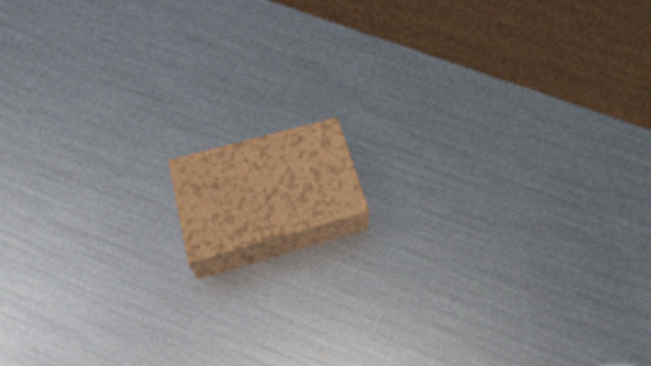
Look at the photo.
Next, the distance between the box near x=266, y=196 and the spot at pixel x=615, y=257.
0.247 m
The box near x=266, y=196 — depth?
0.458 m
i need the depth for the spot at pixel x=225, y=10
0.571 m
